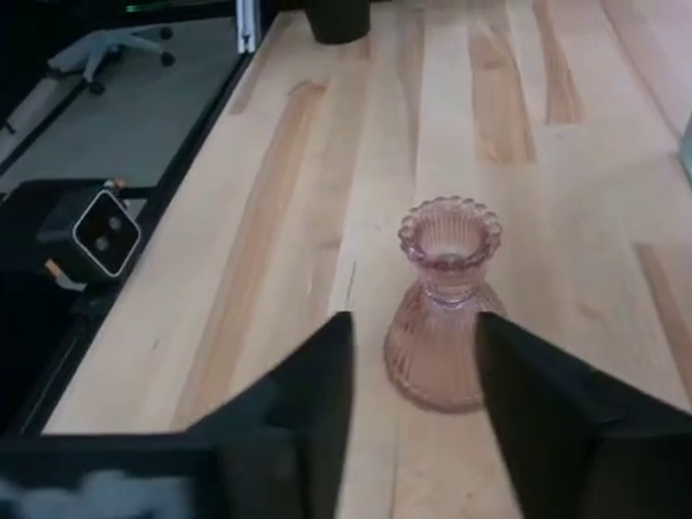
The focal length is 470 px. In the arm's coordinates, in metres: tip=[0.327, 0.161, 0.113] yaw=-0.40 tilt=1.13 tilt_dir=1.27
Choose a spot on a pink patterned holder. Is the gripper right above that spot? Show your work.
Pink patterned holder: at (450, 228)
Going straight down, the gripper lands at: (460, 500)
Error right in the picture ≈ 0.009 m, after correcting for the viewing angle (in raw pixels, the point is left of the landing spot)
Error up in the picture ≈ 0.078 m
Picture right, in the arm's axes = (cos(yaw), sin(yaw)) = (cos(-0.40), sin(-0.40)) = (0.921, -0.389)
Picture up, in the arm's axes = (-sin(yaw), cos(yaw)) = (0.389, 0.921)
Move = error right * picture right + error up * picture up = 0.009 * (0.921, -0.389) + 0.078 * (0.389, 0.921) = (0.039, 0.068) m
Goal = tip + move = (0.327, 0.161) + (0.039, 0.068) = (0.366, 0.229) m
Length of the move = sqrt(0.039^2 + 0.068^2) = 0.078 m
Lined up (within 0.02 m)? 0.078 >= 0.02, so no
